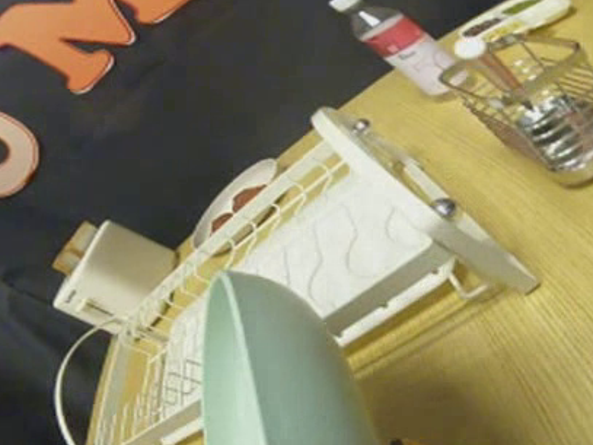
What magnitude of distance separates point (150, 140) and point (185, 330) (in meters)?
0.431

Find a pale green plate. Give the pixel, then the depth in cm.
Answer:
(297, 439), 8.5 cm

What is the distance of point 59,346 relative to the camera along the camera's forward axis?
1.028m

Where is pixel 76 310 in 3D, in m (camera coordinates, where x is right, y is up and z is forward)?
(-0.329, -0.138, 0.646)

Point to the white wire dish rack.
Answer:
(327, 264)

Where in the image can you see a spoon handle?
(490, 63)

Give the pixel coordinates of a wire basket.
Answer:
(552, 111)

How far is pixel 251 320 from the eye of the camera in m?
0.113

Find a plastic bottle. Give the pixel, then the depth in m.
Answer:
(399, 43), 0.458 m

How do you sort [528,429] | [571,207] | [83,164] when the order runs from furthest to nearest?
[83,164] > [571,207] > [528,429]

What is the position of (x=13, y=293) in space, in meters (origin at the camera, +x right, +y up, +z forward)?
(-0.700, -0.174, 1.018)

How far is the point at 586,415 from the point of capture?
0.553 ft

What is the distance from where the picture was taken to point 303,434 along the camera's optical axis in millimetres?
87

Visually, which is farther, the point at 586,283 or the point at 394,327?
the point at 394,327

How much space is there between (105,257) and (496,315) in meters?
0.592

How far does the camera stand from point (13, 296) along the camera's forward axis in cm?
101.5

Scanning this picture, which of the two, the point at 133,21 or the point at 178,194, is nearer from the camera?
the point at 133,21

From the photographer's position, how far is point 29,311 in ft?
3.366

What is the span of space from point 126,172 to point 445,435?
777mm

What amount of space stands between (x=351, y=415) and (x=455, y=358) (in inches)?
7.22

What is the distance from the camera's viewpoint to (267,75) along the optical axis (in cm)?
75.4

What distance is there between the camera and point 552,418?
181 mm
